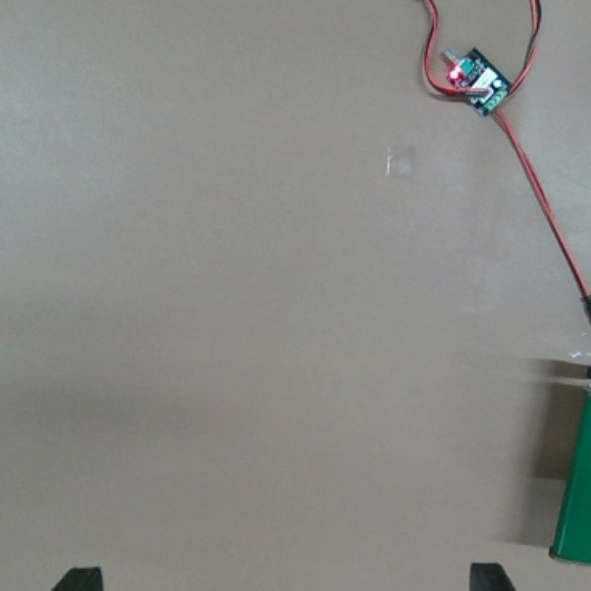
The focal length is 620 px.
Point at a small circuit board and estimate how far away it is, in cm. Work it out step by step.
Position in the image: (473, 72)
Opposite edges: (449, 53), (498, 102)
Size in the image = √((498 - 449)² + (102 - 53)²) = 69 px
Physical size ≈ 6.0 cm
Depth = focal length × physical size / size in the image = 620 × 6.0 / 69 = 53.9 cm
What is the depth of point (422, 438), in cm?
60.1
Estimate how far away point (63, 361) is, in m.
0.578
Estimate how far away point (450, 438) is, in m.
0.602
